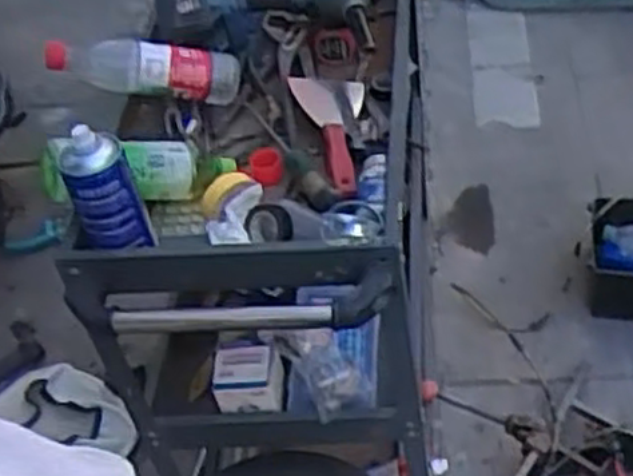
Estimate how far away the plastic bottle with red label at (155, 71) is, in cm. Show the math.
Endpoints: (44, 56), (240, 80)
Actual span ≈ 23.7 cm
Span in pixels = √((240 − 44)² + (80 − 56)²) = 197 px
Focal length ≈ 960 px
Depth = focal length × actual span ÷ span in pixels = 960 × 23.7 ÷ 197 = 115.5 cm
